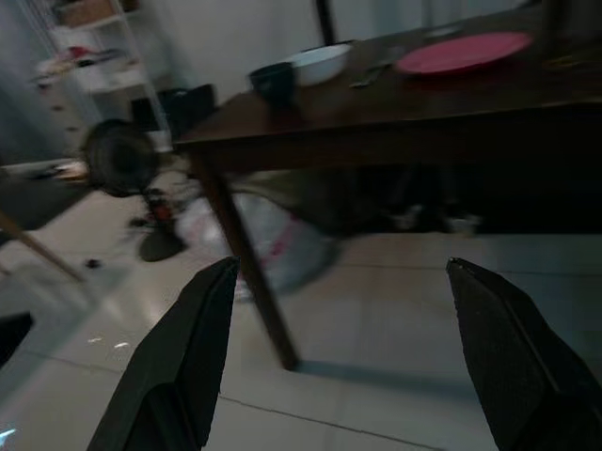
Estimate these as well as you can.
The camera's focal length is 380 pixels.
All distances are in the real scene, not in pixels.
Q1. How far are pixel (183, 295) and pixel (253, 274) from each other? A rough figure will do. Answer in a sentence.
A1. The actual distance between pixel (183, 295) and pixel (253, 274) is close to 73 cm.

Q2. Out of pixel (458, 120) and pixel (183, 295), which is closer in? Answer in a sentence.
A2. Between pixel (458, 120) and pixel (183, 295), the one closer to the camera is pixel (183, 295).

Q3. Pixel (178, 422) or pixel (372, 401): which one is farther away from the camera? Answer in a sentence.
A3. In this photo, of pixel (178, 422) and pixel (372, 401), the more distant one is pixel (372, 401).

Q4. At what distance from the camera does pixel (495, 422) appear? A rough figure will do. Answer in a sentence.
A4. From the viewpoint of this photo, pixel (495, 422) is 8 cm away.

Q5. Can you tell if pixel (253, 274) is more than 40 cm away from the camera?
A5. yes

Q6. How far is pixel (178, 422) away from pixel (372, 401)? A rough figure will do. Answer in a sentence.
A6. As the crow flies, pixel (178, 422) to pixel (372, 401) is 89 cm.

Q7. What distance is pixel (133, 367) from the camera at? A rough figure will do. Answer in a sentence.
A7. From the lens, pixel (133, 367) is about 7 cm away.

